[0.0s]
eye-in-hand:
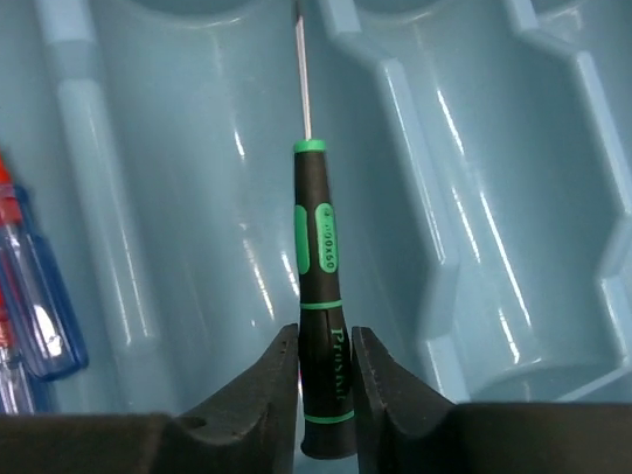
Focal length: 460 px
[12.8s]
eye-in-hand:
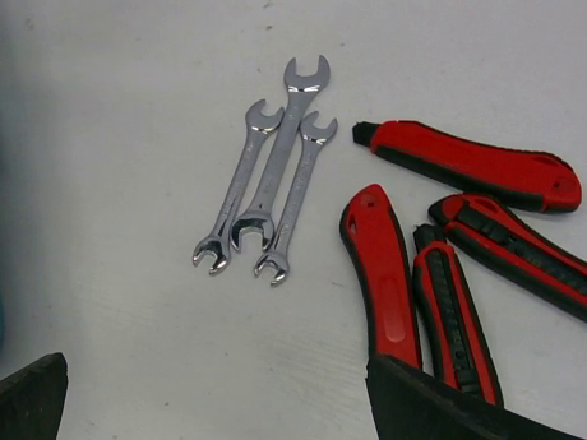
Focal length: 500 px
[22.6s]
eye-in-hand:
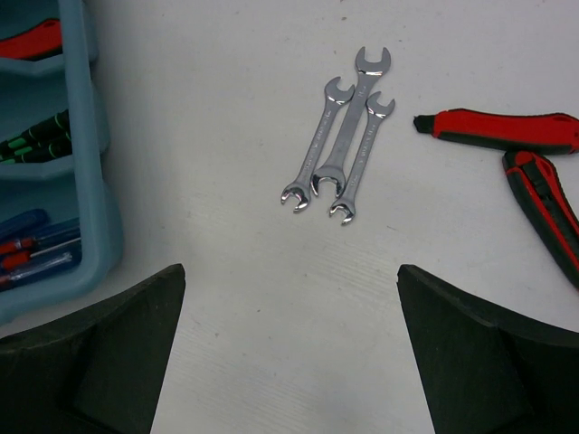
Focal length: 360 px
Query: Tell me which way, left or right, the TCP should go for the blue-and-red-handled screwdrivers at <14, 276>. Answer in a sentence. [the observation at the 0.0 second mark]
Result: The lateral correction needed for the blue-and-red-handled screwdrivers at <14, 276> is to the left.
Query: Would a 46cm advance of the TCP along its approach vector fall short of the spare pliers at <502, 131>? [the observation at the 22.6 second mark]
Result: Nope.
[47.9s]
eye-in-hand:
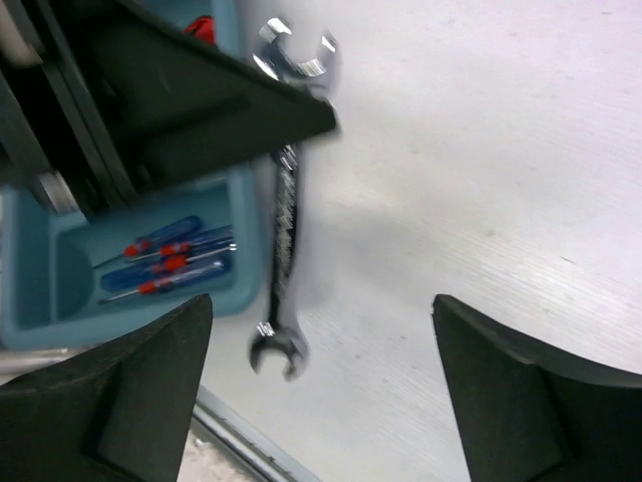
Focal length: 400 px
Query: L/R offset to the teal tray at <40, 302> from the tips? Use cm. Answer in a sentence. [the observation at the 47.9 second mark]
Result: The left/right displacement of the teal tray at <40, 302> relative to the tool tip is 30.3cm left.
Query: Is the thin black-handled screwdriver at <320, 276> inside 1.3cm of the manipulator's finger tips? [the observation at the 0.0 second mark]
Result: Nope.
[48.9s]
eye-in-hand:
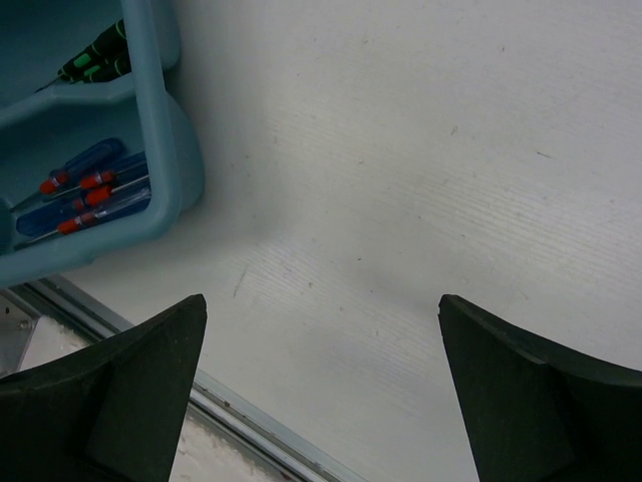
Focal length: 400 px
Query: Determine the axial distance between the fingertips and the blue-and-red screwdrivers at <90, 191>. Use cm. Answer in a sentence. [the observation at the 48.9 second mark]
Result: Along the tool axis, the blue-and-red screwdrivers at <90, 191> sits beyond the tool tip by 20.0cm.
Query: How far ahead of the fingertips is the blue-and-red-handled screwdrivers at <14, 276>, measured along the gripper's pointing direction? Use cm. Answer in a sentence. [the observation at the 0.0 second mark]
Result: Along where the gripper points, the separation between its tips and the blue-and-red-handled screwdrivers at <14, 276> is 3.5cm.
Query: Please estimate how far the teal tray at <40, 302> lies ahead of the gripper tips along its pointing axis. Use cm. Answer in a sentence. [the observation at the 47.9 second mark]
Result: In the gripper's forward direction, the gap from the tips to the teal tray at <40, 302> measures 15.3cm.
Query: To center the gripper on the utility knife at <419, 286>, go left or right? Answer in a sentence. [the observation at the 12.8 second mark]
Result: The side of the gripper that the utility knife at <419, 286> is on is the right.
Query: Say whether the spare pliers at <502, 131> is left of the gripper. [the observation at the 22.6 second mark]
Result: Nope.
